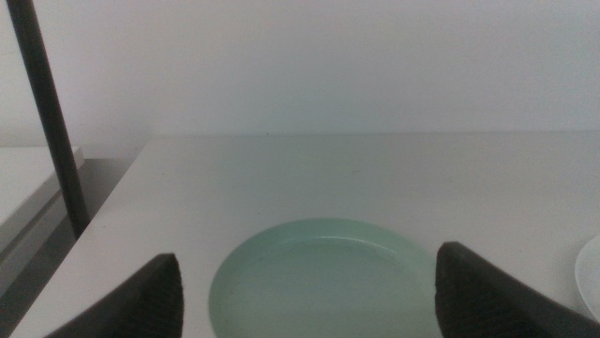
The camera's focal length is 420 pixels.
Prompt: Is the green bowl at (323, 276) leftwards compared to the claw?
Response: no

Prompt: Tell me how much farther the gripper must advance to line up with the dark upright pole. Answer in a sentence.
Response: Moving straight along its axis, the tool tip reaches the level of the dark upright pole after 11.1 in.

Prompt: Determine the axial distance between the fingertips and the green bowl. Answer in a sentence.
Response: Ignoring sideways offset, the green bowl is ahead of the fingertips along the approach axis by 8.0 in.

Prompt: How big is the sideways gap from the hand to the dark upright pole, and which way? Answer in a sentence.
Response: The lateral move that lines the hand up with the dark upright pole is 9.3 in left.

